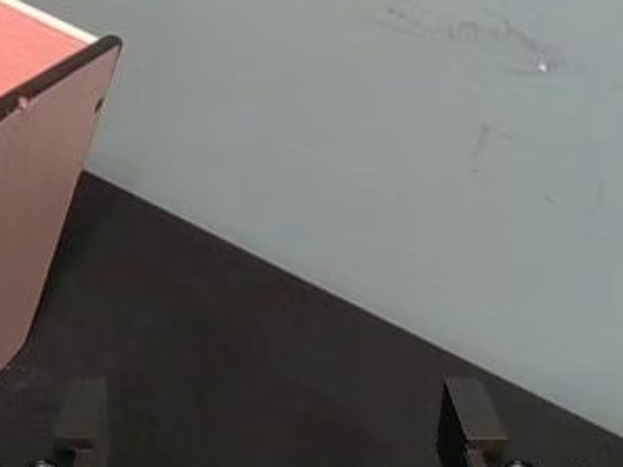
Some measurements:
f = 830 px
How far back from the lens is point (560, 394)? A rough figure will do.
0.47m.
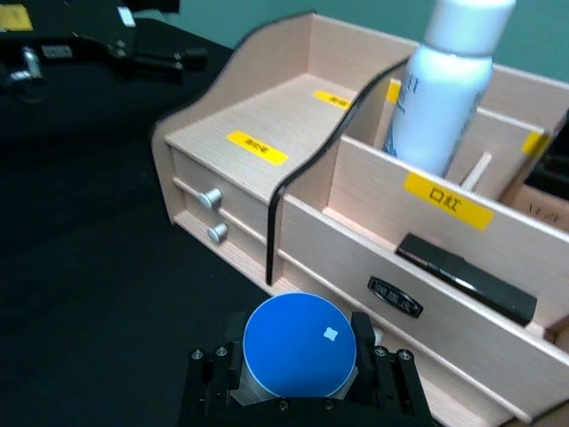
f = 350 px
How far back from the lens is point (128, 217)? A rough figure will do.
0.31m.
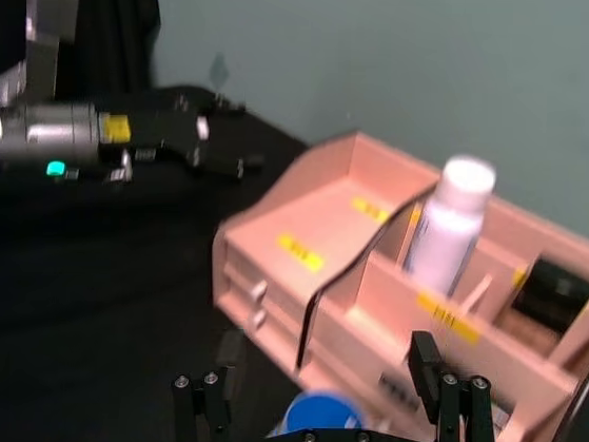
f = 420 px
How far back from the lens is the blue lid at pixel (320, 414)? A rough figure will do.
0.27m.
